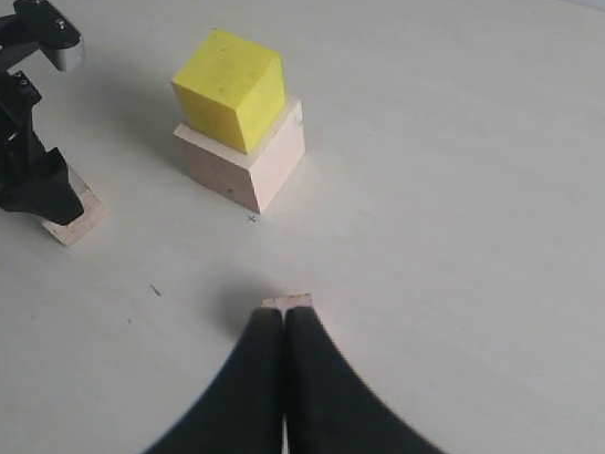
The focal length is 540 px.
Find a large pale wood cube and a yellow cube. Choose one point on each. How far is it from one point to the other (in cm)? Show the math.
Large pale wood cube: at (240, 164), depth: about 43.9 cm
Yellow cube: at (231, 85), depth: about 39.6 cm
Difference in the image plane: about 5.5 cm
Depth difference = 43.9 - 39.6 = 4.3 cm
Total distance = sqrt(difference in the image plane^2 + depth difference^2) = sqrt(5.5^2 + 4.3^2) = 7.0 cm
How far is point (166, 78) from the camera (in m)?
0.595
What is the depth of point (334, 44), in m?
0.597
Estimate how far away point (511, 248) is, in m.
0.467
